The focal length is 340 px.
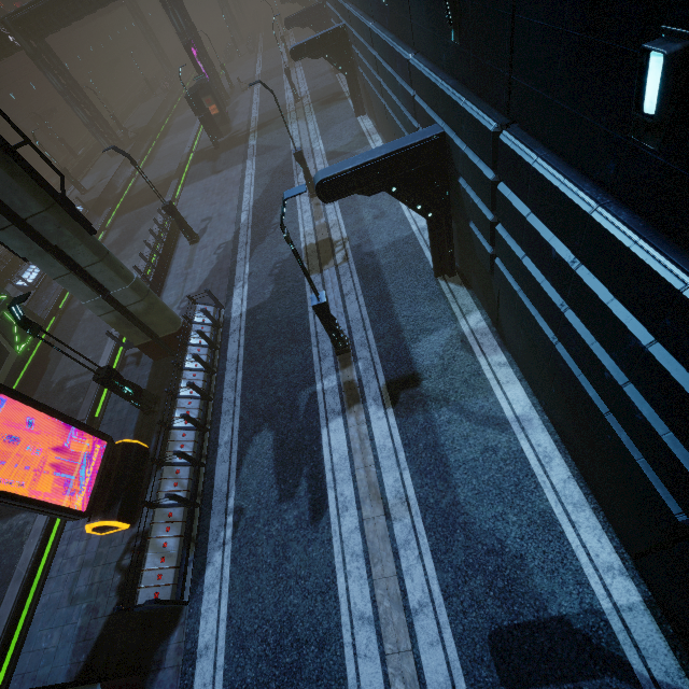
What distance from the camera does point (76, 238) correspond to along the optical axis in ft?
33.5

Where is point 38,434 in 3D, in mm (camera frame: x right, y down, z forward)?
(-14142, 4151, 15906)

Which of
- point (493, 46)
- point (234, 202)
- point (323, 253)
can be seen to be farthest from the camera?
point (234, 202)

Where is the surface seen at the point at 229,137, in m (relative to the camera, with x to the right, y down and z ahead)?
(-10.10, -18.26, 30.36)

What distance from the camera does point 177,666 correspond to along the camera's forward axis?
25.7 feet

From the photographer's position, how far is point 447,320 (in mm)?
11344

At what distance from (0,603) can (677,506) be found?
56.1ft

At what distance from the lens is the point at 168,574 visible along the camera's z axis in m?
8.76

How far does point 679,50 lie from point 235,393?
12260 mm

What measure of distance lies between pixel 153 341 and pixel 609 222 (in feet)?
47.5

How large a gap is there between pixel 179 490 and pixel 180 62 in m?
90.7

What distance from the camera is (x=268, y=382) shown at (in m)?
12.1

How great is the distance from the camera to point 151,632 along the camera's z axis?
8.44 metres

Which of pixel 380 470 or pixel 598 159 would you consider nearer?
pixel 598 159

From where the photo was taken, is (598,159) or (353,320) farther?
(353,320)

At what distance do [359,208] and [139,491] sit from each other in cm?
1482

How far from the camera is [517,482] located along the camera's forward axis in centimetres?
798

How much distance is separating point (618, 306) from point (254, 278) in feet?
46.9

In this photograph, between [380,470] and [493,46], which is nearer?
[493,46]

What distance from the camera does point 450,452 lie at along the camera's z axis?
8.82m

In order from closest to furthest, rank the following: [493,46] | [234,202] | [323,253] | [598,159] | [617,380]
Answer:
[598,159] < [617,380] < [493,46] < [323,253] < [234,202]

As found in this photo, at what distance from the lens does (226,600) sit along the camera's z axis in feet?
27.4

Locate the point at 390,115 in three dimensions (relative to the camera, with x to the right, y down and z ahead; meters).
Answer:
(2.05, -10.24, 15.41)
